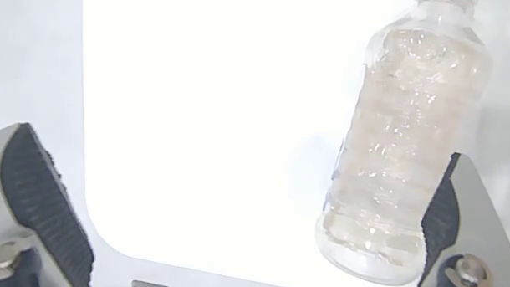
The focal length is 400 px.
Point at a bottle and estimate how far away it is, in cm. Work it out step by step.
Location: (425, 64)
Edges: (359, 98), (456, 132)
Size in pixels = √((456 − 359)² + (132 − 98)²) = 103 px
Real size ≈ 5.2 cm
Distance from the camera = focal length × real size ÷ size in pixels = 400 × 5.2 ÷ 103 = 20.2 cm
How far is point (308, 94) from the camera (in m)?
0.279
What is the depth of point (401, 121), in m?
0.205
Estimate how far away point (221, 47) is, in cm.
29.5
